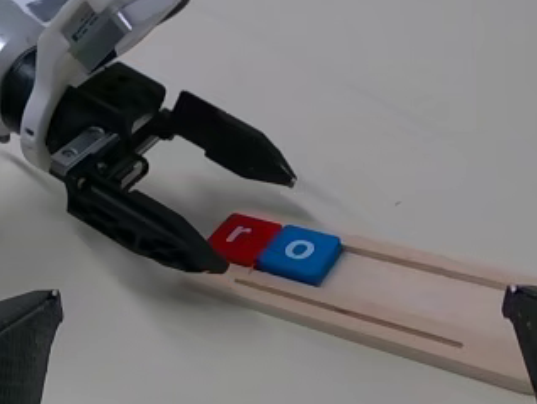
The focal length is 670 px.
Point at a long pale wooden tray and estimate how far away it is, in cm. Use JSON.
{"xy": [401, 300], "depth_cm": 29.4}
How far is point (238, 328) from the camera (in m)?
0.30
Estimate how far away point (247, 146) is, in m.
0.35
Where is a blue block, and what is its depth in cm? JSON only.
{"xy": [303, 256], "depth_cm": 31.6}
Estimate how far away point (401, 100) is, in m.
0.44
